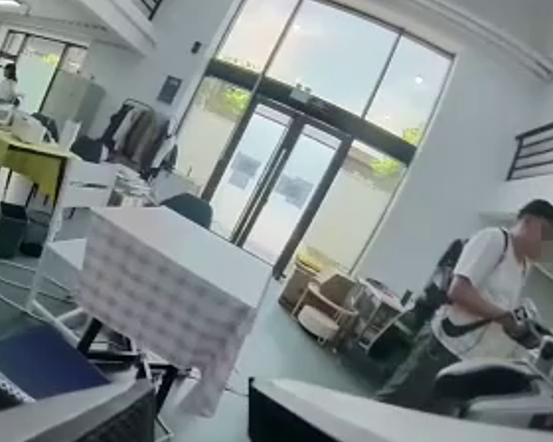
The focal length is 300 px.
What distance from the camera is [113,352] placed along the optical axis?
4.093 feet

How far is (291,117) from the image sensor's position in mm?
4613

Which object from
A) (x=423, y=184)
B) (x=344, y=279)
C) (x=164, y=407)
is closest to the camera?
(x=164, y=407)

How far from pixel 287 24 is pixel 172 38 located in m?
1.93

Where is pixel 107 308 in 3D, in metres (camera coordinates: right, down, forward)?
(-0.617, 0.329, 0.957)

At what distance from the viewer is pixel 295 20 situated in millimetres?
4578

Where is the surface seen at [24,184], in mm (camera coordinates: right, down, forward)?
(-2660, -442, 2480)

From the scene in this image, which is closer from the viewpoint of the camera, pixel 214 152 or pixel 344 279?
pixel 344 279

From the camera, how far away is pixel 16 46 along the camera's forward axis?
4.48 meters

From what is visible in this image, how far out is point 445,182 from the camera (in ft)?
13.61

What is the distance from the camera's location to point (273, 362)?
227.8cm

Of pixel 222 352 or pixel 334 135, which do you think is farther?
pixel 334 135

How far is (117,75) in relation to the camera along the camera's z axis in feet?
14.89

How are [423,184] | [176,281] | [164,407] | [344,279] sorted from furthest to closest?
[423,184] → [344,279] → [164,407] → [176,281]

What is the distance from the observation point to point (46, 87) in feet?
14.78

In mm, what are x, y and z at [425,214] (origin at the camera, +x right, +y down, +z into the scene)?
(2105, -110, 4168)

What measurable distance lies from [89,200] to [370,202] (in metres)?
3.92

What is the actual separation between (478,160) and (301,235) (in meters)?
2.84

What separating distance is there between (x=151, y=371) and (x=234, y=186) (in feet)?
12.02

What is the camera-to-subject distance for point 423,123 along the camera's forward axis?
4385 mm

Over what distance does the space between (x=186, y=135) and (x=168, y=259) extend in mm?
4282

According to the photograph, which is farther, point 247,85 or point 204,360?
point 247,85

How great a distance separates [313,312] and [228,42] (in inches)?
175.26
